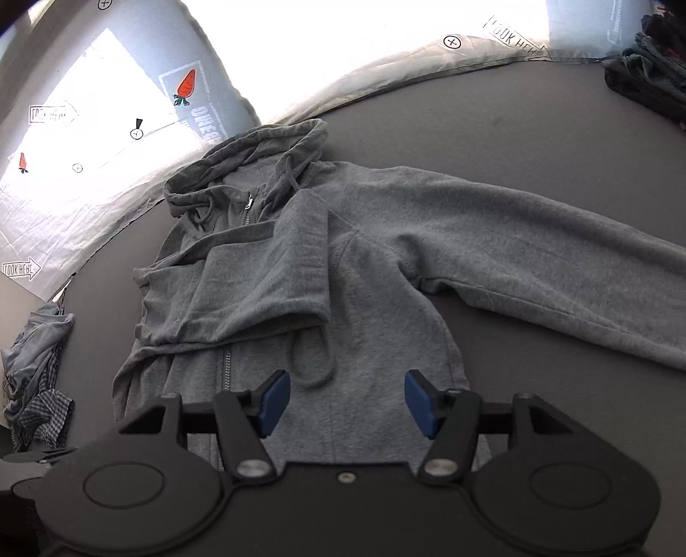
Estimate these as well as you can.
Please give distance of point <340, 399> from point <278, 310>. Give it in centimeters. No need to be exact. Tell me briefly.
The vector from point <340, 399> to point <278, 310> has a length of 7 cm.

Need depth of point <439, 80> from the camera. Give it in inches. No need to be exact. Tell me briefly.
Point <439, 80> sits 17 in from the camera.

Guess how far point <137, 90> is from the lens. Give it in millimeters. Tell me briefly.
The depth of point <137, 90> is 374 mm.

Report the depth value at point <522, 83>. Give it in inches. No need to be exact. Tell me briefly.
The z-distance from the camera to point <522, 83> is 14 in.

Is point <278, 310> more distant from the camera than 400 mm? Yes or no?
No.

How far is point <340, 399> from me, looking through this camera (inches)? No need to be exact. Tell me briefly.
Point <340, 399> is at a depth of 8 in.

